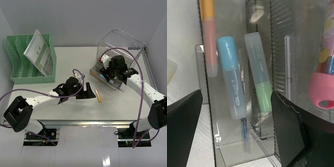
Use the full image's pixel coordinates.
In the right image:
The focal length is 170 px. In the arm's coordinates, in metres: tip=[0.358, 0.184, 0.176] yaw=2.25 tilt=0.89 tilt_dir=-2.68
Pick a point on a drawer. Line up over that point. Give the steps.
Drawer: pixel (234, 163)
Going straight down, the gripper lands at: (218, 83)
Gap right in the image ≈ 0.032 m
Gap up in the image ≈ -0.156 m
Image right, in the arm's axes = (cos(yaw), sin(yaw)) = (cos(2.25), sin(2.25)) = (-0.628, 0.778)
Image up, in the arm's axes = (-sin(yaw), cos(yaw)) = (-0.778, -0.628)
Move = gap right × image right + gap up × image up = 0.032 × (-0.628, 0.778) + (-0.156) × (-0.778, -0.628) = (0.101, 0.123) m
Target = tip + move = (0.358, 0.184) + (0.101, 0.123) = (0.459, 0.307) m
Length of the move = √(0.101² + 0.123²) = 0.159 m
Lined up before the move (within 0.02 m)? 0.159 ≥ 0.02, so no
